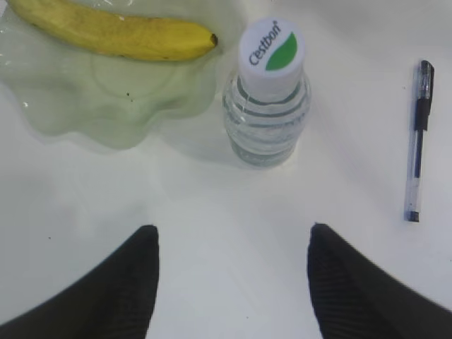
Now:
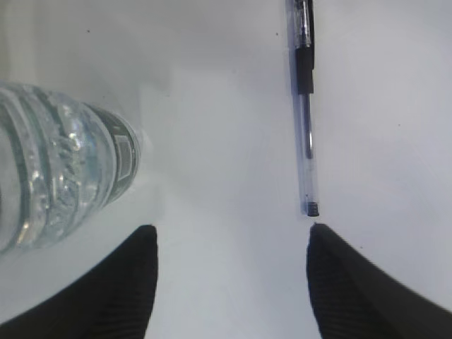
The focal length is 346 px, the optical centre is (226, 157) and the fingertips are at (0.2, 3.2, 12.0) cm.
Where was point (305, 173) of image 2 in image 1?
[412, 188]
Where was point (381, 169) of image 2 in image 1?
out of view
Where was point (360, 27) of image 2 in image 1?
out of view
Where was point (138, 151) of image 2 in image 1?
[291, 148]
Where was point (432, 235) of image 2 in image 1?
out of view
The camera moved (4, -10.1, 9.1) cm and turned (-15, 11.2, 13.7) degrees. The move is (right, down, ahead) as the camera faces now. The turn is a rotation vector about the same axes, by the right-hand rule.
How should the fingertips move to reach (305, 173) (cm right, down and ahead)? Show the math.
In image 1: (412, 188)
Lens distortion: small
With the camera's turn undone = (412, 188) rotated by (15, -11.2, -13.7) degrees = (327, 63)
Parallax in y = 63 - 173 = -110 px
Pixels from centre = 63 - 157 = -94 px
Depth = (focal length * move down - pixels from centre * move ahead) / parallax = (346 * (-10.1) - (-94) * 9.1) / (-110) = (-3494.6 - (-855.4)) / (-110) = -2639.2 / (-110) = 24.0 cm
Right of the camera = (x - centre x) * depth / focal length = (305 - 226) * 24.0 / 346 = 5.5 cm
Down from the camera = (y - centre y) * depth / focal length = (173 - 157) * 24.0 / 346 = 1.1 cm
From the fingertips = (right, down, depth) - fingertips = (5.5, 1.1, 24.0) - (0.2, 3.2, 12.0) = (5.3, -2.1, 12.0) cm
Would the fingertips close on that exact spot? no
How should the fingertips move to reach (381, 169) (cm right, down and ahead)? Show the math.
In image 1: out of view, so can't triangulate
Depth ~ 24.8 cm
Right of the camera = (x - centre x) * depth / focal length = (381 - 226) * 24.8 / 346 = 11.1 cm
Down from the camera = (y - centre y) * depth / focal length = (169 - 157) * 24.8 / 346 = 0.9 cm
From the fingertips = (right, down, depth) - fingertips = (11.1, 0.9, 24.8) - (0.2, 3.2, 12.0) = (10.9, -2.3, 12.8) cm
Would the fingertips close on that exact spot? no
